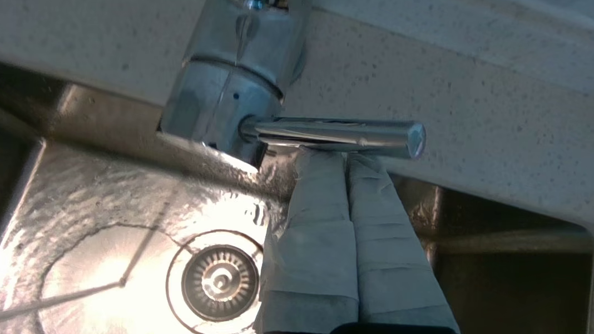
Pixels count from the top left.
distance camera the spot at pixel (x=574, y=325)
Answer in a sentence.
The depth is 24.6 centimetres.
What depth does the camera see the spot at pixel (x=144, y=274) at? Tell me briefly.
Approximately 40.8 centimetres.
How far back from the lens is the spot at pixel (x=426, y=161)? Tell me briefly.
23.9 centimetres from the camera.
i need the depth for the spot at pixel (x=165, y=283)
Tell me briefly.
Roughly 40.8 centimetres from the viewpoint.
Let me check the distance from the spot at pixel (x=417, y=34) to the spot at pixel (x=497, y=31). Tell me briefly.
Looks like 5.3 centimetres.
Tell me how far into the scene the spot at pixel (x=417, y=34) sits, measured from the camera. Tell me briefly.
Close to 25.2 centimetres.
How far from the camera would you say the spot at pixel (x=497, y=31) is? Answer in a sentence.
I'd say 24.1 centimetres.
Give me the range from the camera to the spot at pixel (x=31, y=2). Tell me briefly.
23.1 centimetres or so.
